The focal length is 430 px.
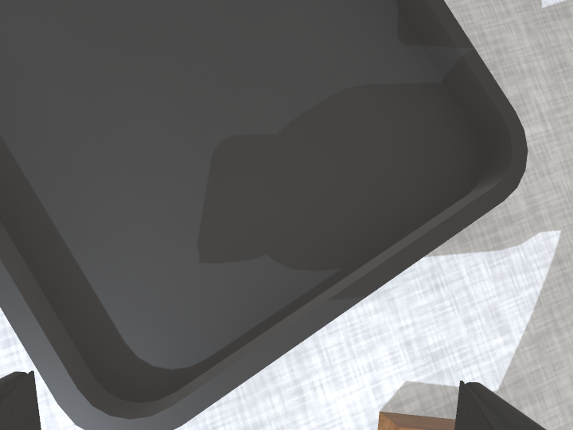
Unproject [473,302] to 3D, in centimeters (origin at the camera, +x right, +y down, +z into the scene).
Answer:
(8.5, 4.0, 19.6)

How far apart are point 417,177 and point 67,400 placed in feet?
0.536

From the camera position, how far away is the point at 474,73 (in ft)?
0.615

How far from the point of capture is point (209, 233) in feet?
0.580

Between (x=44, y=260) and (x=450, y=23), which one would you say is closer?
(x=44, y=260)

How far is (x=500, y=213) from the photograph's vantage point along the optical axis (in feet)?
0.673

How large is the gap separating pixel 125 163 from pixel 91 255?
3.9 centimetres

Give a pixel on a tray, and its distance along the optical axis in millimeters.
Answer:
(225, 182), 181 millimeters

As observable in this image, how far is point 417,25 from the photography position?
201 millimetres

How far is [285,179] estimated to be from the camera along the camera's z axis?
186 millimetres

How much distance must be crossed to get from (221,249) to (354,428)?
0.093 m

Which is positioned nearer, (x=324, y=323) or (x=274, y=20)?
(x=324, y=323)

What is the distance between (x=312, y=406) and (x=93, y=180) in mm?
128

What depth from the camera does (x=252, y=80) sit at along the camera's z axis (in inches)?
7.47

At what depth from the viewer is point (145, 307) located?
6.63 inches

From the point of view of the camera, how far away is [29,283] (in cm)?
15.6

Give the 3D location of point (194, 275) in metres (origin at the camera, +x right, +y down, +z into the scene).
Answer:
(-0.037, 0.024, 0.174)

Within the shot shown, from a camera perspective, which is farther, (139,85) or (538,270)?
(538,270)
